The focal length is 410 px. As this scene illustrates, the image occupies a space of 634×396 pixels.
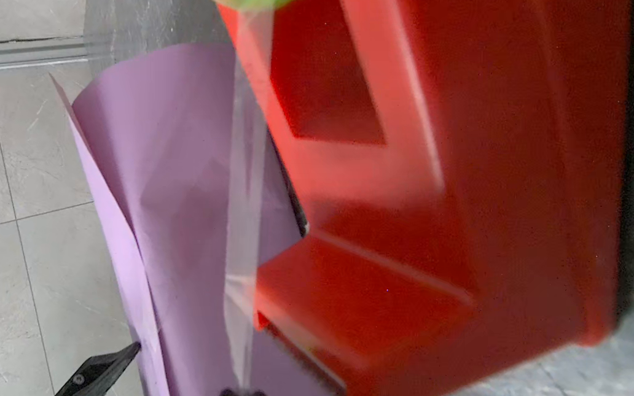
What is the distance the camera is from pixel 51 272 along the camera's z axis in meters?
0.692

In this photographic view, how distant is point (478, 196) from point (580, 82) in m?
0.025

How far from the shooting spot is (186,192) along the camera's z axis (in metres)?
0.168

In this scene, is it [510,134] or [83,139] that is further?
[83,139]

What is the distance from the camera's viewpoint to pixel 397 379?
0.075 m

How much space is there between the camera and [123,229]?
0.566 ft

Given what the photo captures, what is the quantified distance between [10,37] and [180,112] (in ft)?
2.399

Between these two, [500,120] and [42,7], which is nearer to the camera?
[500,120]

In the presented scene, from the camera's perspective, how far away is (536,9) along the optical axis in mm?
68

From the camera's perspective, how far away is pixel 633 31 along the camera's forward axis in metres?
0.090

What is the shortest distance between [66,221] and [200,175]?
0.689 m

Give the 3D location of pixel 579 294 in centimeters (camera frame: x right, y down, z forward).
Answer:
(5.0, 1.7, 9.3)

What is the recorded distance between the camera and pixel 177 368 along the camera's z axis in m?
0.159

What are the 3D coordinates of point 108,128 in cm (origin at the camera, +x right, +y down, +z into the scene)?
(-9.1, -2.8, 16.5)

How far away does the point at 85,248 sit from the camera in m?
0.728

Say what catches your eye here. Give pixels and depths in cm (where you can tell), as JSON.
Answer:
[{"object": "clear tape strip", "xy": [248, 219]}, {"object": "red tape dispenser", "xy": [448, 123], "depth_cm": 6.6}]
